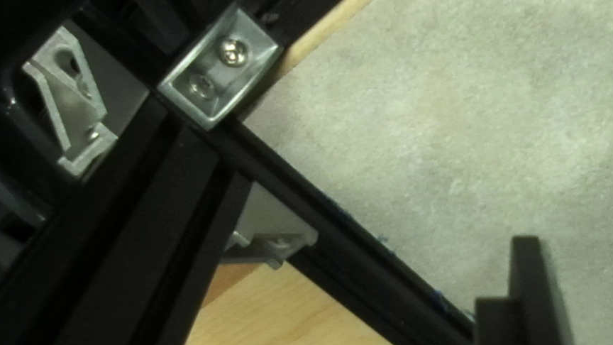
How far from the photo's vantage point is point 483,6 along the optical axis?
22.4 cm

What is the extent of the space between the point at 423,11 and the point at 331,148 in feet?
0.188

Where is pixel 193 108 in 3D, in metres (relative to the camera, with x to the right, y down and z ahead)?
(-0.033, -0.018, 0.239)

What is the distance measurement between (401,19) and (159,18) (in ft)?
0.559

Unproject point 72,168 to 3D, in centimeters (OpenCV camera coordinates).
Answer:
(-6.2, 0.0, 22.0)

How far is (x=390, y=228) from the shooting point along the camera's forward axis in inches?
10.81

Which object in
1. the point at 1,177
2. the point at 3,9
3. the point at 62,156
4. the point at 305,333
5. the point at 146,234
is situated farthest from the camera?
the point at 305,333

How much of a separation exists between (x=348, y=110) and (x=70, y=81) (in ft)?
0.266

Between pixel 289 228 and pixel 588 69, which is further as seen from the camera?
pixel 289 228

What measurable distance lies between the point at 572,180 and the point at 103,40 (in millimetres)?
153

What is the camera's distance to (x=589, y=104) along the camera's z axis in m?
0.235

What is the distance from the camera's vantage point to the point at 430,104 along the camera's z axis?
245 mm

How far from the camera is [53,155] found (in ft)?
0.844

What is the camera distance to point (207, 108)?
0.790 ft

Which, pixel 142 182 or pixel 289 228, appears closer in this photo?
pixel 142 182

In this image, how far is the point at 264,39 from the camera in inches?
9.46

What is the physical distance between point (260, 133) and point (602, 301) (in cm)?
14.4

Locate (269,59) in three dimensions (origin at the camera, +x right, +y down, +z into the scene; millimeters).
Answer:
(-10, -34, 241)

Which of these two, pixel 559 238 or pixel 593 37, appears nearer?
pixel 593 37

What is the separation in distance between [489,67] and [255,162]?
8.0 cm

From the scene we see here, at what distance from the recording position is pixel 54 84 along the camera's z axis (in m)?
0.230

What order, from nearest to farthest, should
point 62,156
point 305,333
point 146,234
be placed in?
point 146,234, point 62,156, point 305,333

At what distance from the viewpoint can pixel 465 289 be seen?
28.5cm
